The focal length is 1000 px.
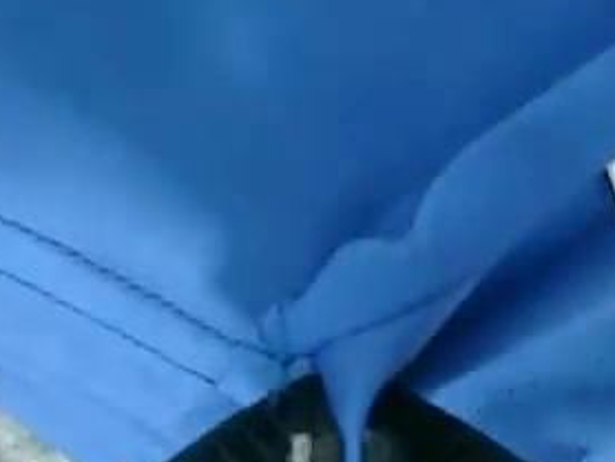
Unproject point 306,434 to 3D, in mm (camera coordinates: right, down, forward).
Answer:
(0, 24, 118)

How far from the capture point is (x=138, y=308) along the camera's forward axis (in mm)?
137

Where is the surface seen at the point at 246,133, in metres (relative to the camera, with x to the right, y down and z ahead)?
(-0.008, -0.012, 0.129)

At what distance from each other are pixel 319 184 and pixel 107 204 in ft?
0.090

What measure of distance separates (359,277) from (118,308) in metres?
0.033

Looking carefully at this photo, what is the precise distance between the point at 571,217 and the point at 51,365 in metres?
0.074

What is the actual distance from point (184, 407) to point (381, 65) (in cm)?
5.5

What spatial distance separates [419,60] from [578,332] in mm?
43

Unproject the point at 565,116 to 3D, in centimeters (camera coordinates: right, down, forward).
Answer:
(3.2, -1.4, 12.1)

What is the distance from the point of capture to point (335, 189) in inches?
5.17

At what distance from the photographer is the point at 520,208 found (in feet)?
0.410

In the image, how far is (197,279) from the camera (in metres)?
0.135

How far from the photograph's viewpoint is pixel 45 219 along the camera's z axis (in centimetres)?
13.4

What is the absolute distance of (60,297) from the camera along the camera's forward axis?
0.137 metres

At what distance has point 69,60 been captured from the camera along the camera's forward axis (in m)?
0.125

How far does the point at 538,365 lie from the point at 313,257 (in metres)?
0.035

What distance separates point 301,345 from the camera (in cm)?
13.5

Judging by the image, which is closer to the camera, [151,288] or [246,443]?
[246,443]

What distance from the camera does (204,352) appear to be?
138 millimetres
